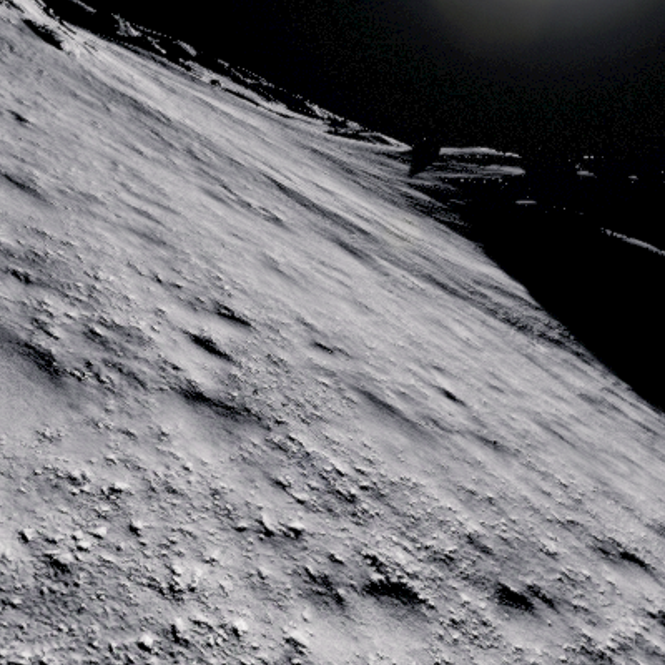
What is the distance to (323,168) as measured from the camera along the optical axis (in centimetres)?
3394

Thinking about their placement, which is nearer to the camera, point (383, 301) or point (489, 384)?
point (489, 384)

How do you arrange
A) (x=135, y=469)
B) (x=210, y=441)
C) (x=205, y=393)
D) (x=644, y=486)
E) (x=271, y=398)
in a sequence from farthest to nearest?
(x=644, y=486), (x=271, y=398), (x=205, y=393), (x=210, y=441), (x=135, y=469)

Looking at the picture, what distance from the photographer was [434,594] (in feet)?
13.8

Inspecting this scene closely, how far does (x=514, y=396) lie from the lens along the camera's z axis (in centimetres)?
1016

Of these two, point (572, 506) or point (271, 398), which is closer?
point (271, 398)

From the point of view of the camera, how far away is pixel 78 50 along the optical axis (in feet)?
71.5

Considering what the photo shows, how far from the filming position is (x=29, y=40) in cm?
1835

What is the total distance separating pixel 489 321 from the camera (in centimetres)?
1627

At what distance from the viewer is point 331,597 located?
12.1 feet

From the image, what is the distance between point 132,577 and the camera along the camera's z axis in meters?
3.13

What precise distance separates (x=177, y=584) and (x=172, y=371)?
2408 mm

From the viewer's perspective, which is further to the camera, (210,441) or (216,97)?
(216,97)

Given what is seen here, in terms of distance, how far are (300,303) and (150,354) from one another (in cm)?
387

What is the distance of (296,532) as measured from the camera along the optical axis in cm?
409

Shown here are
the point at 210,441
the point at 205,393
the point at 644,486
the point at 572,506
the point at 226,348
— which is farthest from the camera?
the point at 644,486

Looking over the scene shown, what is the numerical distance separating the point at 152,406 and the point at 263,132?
35.4 m

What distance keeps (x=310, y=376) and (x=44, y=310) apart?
294cm

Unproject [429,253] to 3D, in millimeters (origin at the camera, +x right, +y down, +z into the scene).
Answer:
(4396, -3506, 23497)

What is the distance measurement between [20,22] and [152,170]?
12459 millimetres

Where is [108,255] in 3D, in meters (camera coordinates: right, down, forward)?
(-2.83, -0.98, 6.97)

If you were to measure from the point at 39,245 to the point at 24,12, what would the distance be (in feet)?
69.2

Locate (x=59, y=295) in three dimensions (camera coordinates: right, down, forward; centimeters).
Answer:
(-273, -37, 553)
